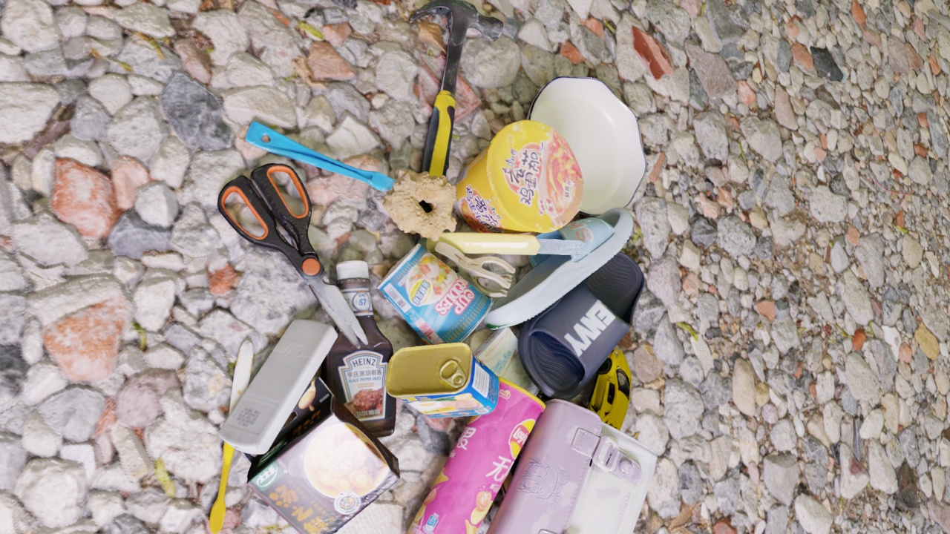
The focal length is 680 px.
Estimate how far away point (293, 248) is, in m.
0.72
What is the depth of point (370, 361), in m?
0.73
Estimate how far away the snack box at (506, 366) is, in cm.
85.4
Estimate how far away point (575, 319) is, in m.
0.83
